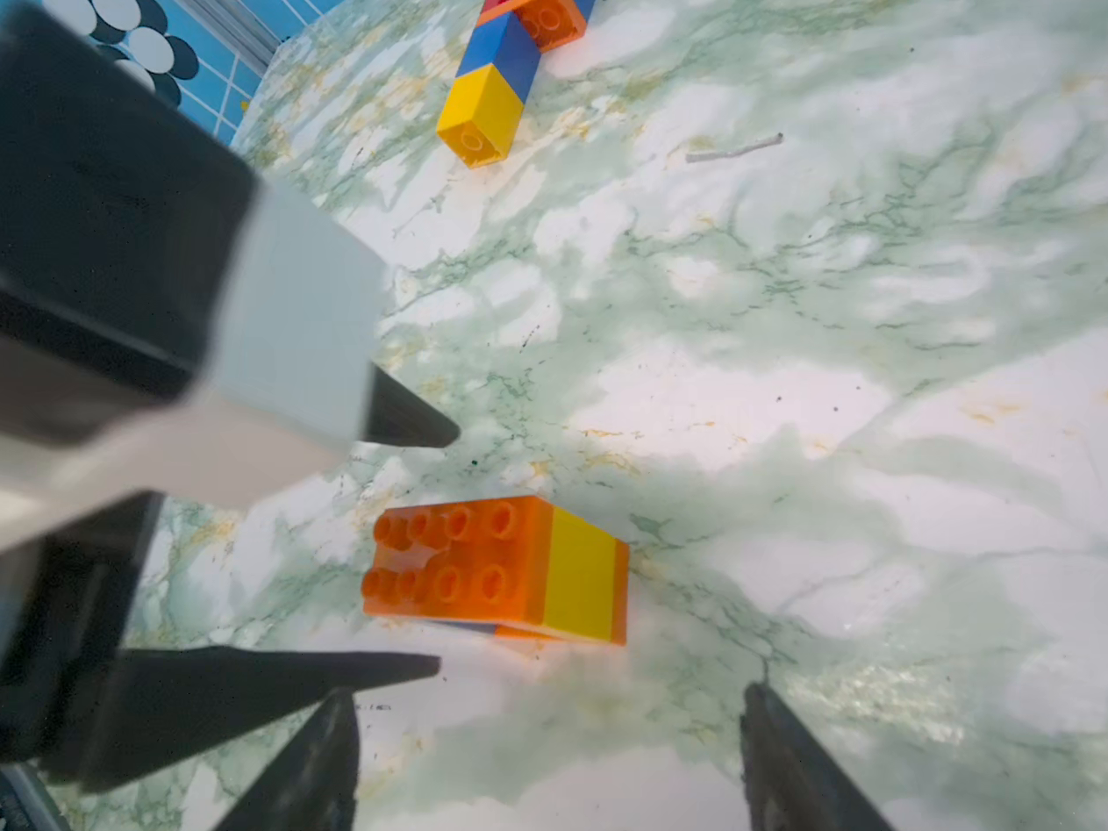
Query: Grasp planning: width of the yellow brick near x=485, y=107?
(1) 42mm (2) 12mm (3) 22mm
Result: (1) 42mm
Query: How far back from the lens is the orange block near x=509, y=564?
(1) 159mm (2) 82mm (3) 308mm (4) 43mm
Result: (1) 159mm
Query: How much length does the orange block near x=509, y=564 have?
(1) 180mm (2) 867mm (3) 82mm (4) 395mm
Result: (3) 82mm
